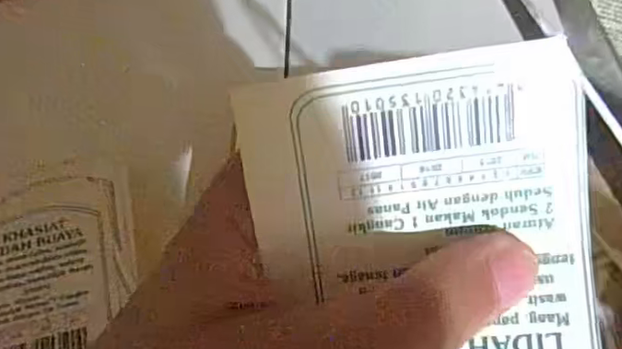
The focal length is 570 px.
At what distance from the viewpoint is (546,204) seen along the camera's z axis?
4.40 inches

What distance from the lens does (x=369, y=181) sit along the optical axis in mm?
112

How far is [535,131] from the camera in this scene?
10.9 cm

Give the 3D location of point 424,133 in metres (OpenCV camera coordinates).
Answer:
(0.022, -0.008, 0.110)

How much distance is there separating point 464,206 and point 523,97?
2.4cm

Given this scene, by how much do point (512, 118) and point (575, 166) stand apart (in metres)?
0.02

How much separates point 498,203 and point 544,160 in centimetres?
1.2

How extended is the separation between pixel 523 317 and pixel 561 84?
46 millimetres

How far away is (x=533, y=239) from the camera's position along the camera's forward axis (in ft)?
0.37

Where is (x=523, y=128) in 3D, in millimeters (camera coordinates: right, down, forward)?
(41, -9, 109)

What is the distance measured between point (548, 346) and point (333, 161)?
57 millimetres

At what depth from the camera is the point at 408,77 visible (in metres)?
0.11

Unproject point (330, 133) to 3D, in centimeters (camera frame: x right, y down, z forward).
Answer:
(0.4, -0.8, 10.9)

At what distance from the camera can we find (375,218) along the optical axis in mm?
114

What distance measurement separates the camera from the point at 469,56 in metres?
0.10

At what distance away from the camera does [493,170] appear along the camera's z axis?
0.11 meters

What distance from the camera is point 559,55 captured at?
4.13 inches

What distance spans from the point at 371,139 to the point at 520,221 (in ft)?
0.11
